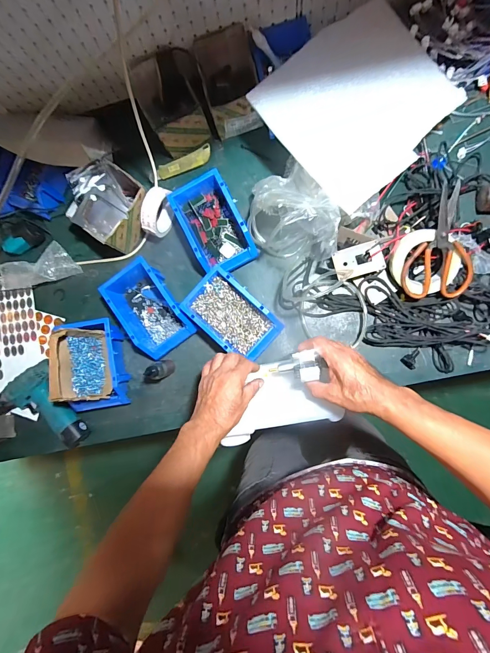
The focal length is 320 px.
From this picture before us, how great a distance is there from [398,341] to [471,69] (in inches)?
21.10

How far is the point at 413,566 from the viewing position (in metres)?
0.226

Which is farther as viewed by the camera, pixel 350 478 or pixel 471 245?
pixel 471 245

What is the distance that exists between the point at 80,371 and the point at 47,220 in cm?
36.0

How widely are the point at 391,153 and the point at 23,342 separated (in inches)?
34.75

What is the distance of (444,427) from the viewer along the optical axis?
0.372m

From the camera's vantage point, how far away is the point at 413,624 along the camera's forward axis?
7.51 inches

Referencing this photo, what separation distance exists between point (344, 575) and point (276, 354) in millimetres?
461

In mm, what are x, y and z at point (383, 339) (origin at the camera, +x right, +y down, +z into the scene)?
(281, 26, 641)

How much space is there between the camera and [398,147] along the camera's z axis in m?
0.562

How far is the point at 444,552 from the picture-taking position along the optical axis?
24.1cm

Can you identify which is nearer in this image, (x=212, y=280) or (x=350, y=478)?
(x=350, y=478)

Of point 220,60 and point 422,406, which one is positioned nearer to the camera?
point 422,406

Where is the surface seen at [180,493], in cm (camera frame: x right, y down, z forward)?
(-8.1, 21.3, 40.3)

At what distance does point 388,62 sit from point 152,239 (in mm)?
563

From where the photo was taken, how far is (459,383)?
4.204ft

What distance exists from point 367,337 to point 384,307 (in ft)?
0.224

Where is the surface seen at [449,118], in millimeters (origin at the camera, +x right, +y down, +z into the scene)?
(410, -417, 635)

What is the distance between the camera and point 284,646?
0.650 ft

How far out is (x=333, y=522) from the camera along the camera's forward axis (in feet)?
0.997

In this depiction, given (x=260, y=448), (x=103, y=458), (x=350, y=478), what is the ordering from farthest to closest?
(x=103, y=458), (x=260, y=448), (x=350, y=478)

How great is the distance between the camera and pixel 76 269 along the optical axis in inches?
28.42

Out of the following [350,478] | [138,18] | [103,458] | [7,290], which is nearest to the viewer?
[350,478]
